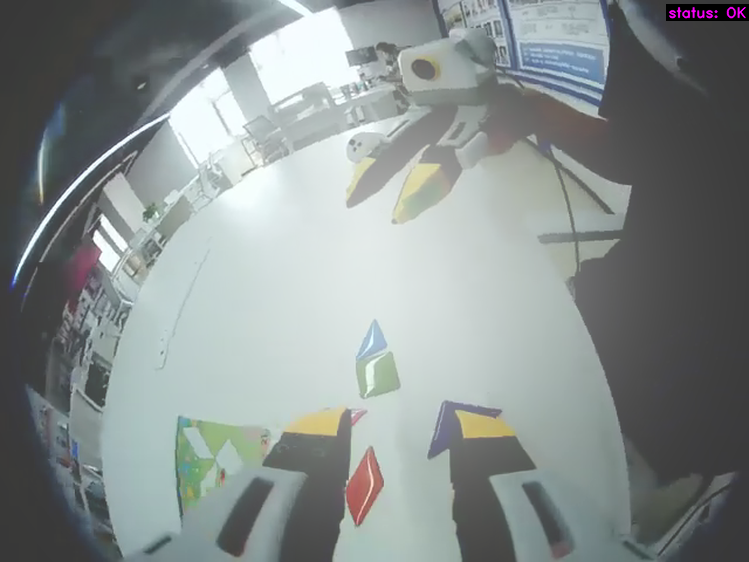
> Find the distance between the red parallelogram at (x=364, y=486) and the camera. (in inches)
6 inches
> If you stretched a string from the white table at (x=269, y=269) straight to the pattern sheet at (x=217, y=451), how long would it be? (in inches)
10 inches
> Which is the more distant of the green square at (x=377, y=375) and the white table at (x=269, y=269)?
the white table
